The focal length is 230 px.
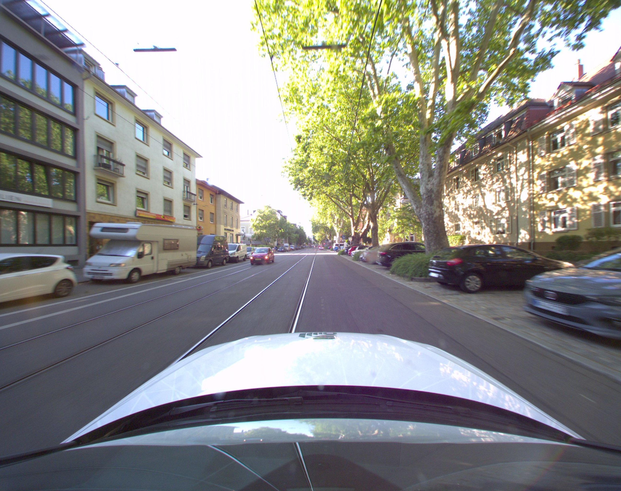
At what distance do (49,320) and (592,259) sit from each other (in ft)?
37.5

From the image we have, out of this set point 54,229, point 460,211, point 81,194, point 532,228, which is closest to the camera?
point 54,229

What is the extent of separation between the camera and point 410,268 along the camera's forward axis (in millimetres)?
10309

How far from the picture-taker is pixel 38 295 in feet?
23.7

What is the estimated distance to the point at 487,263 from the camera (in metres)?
7.11

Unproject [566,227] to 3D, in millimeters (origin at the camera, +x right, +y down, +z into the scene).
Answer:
(18062, -1160, 16684)

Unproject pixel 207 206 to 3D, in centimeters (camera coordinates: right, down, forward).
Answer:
(-1375, -475, 2963)

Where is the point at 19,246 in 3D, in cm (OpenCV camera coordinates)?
(-1563, 13, 1230)

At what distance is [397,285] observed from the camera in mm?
9112

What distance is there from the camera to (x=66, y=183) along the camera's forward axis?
15.1 m

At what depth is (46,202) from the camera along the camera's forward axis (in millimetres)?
13306

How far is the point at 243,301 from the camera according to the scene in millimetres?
6607

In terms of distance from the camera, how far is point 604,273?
12.4 ft

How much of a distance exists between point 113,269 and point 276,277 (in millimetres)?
7080

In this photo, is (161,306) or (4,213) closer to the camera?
(161,306)

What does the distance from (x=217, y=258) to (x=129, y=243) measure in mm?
8429

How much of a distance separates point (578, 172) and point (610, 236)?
18.2 ft

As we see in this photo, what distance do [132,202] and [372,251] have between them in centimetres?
2056

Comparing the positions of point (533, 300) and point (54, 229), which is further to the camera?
point (54, 229)

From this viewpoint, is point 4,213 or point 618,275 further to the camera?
point 4,213

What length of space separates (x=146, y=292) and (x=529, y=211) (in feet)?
86.3

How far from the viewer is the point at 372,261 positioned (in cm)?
1826

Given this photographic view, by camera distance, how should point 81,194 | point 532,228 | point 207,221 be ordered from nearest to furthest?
point 81,194
point 532,228
point 207,221
